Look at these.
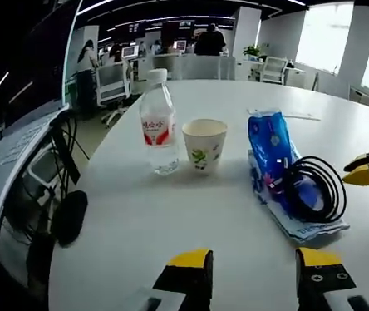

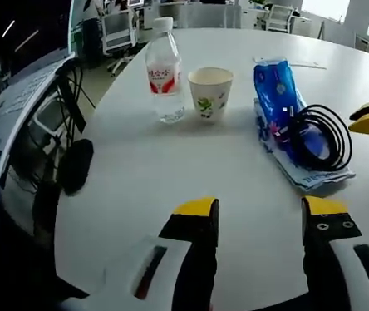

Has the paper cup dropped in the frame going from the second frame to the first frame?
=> Yes.
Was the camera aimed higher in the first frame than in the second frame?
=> Yes.
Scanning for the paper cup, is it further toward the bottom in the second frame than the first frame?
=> No.
